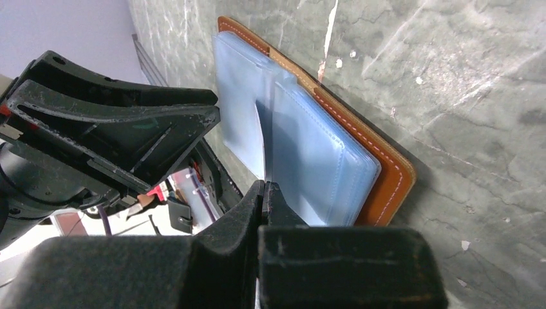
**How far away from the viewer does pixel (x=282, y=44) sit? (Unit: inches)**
5.7

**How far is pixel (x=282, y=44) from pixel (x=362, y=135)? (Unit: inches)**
2.7

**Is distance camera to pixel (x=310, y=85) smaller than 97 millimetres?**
no

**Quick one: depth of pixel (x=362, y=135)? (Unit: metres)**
0.108

